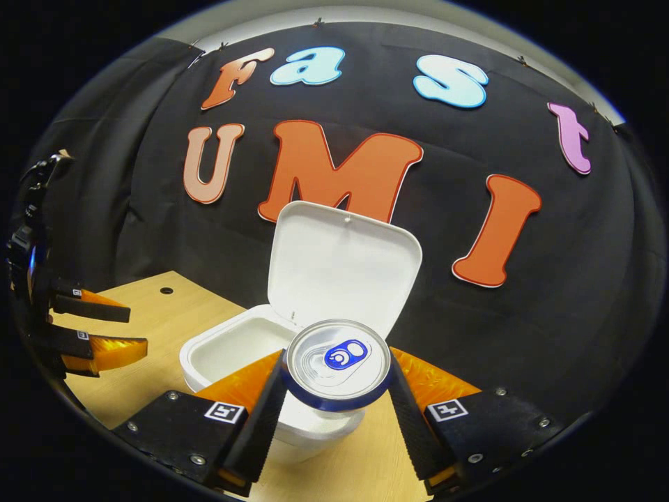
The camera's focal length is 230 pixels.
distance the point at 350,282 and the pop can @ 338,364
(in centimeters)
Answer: About 14.9 centimeters
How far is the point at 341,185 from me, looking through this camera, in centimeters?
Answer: About 42.6 centimeters
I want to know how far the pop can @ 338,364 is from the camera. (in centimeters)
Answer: About 11.5 centimeters
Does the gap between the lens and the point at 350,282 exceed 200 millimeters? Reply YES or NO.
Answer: YES
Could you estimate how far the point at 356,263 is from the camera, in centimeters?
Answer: About 25.3 centimeters
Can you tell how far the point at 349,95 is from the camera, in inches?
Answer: About 14.5 inches
